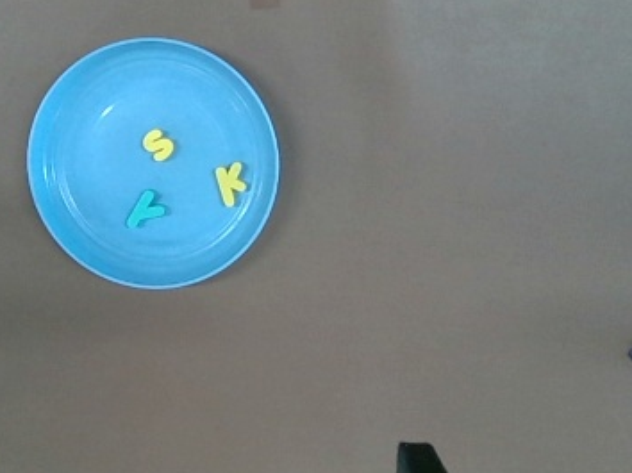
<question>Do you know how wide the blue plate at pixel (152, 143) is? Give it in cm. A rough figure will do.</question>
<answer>~20 cm</answer>
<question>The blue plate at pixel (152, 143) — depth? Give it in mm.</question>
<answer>~554 mm</answer>
